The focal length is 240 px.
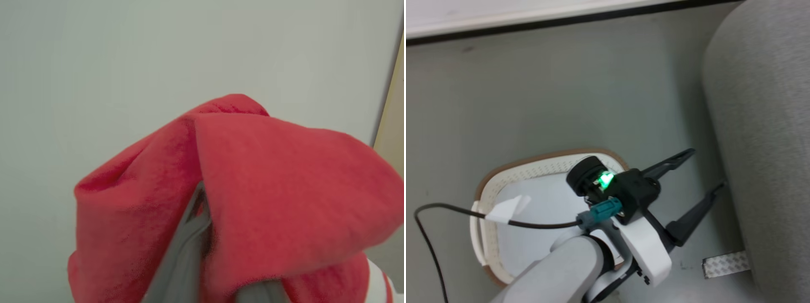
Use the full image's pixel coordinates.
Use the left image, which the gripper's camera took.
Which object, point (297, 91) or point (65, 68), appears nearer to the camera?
point (65, 68)

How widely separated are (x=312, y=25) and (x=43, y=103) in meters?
0.602

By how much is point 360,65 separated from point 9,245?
3.169 feet

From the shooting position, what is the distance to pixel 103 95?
0.431 m

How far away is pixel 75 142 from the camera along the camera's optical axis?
0.427 m

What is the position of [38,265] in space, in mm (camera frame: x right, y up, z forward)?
(-311, -218, 444)

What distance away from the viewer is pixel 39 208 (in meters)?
0.425

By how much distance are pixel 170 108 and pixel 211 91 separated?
9.6 centimetres

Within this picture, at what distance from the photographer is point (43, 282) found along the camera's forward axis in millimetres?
454

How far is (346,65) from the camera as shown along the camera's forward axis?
2.184 ft

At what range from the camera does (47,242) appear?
0.442 meters

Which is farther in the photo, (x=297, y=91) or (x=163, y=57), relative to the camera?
(x=297, y=91)

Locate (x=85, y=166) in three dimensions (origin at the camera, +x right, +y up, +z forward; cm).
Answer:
(-21.2, -2.8, 44.2)

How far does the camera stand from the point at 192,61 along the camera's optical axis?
483 millimetres

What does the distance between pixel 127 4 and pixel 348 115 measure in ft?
2.234

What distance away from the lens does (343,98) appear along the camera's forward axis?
0.696 metres

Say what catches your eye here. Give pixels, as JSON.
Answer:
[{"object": "bright red garment", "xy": [280, 197]}]
